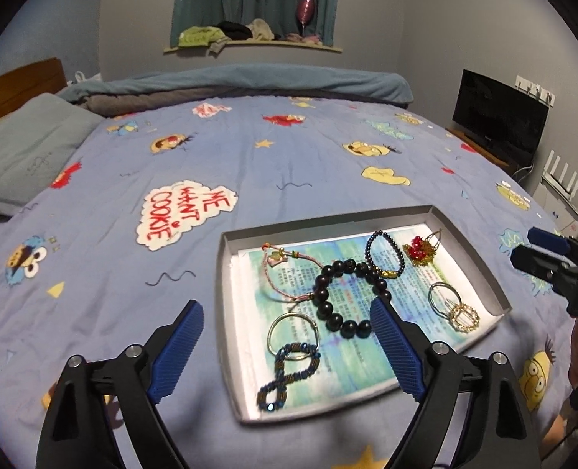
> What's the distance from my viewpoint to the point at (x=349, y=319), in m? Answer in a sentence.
The distance from the camera to the point at (x=349, y=319) is 0.199 m.
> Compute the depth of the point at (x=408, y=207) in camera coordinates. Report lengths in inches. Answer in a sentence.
The point at (x=408, y=207) is at a depth of 11.5 in.
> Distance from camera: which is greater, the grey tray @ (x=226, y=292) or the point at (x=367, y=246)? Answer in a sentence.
Seen from the camera, of the grey tray @ (x=226, y=292) and the point at (x=367, y=246) the further one is the point at (x=367, y=246).
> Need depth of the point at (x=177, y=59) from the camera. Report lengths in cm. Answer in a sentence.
From the lens, the point at (x=177, y=59) is about 146.8 cm away.
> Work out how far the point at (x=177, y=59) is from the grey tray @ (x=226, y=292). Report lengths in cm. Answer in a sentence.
The straight-line distance between the point at (x=177, y=59) and the grey tray @ (x=226, y=292) is 222.0 cm.
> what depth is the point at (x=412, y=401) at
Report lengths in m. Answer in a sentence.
From the viewpoint of this photo, the point at (x=412, y=401) is 0.144 m away.
